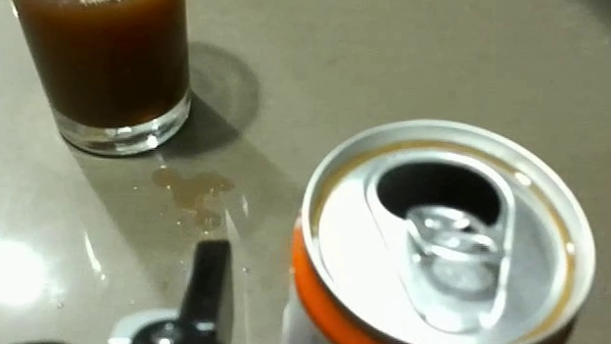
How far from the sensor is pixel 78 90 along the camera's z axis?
0.287 m

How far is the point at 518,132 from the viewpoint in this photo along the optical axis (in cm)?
34.0

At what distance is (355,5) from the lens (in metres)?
0.399

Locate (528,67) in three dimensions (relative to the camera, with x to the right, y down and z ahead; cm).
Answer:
(11.4, -5.4, 37.2)

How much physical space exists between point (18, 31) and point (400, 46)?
0.198 meters

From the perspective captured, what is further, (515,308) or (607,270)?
(607,270)

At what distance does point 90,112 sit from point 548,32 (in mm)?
245

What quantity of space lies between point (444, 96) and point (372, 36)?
55 millimetres

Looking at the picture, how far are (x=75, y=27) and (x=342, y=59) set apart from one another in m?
0.147

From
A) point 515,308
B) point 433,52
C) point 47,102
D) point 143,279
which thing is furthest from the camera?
point 433,52

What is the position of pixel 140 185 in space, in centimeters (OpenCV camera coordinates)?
(-7.1, 0.6, 30.7)

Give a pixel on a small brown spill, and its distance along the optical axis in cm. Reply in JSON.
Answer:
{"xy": [195, 191], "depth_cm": 30.7}

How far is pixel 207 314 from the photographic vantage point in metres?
0.123

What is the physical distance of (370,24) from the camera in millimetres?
389

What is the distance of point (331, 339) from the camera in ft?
0.439

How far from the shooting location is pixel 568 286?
0.133 meters

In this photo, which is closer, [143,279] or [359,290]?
[359,290]

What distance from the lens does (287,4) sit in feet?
1.303
